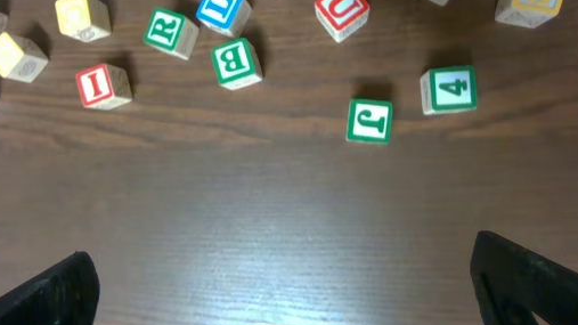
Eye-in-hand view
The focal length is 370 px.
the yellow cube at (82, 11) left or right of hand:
left
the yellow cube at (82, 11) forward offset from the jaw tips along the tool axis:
25.3 centimeters
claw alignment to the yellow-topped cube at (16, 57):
22.6 centimeters left and 0.4 centimeters up
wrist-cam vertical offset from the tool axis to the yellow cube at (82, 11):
4.1 centimeters up
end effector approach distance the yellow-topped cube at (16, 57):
24.9 centimeters
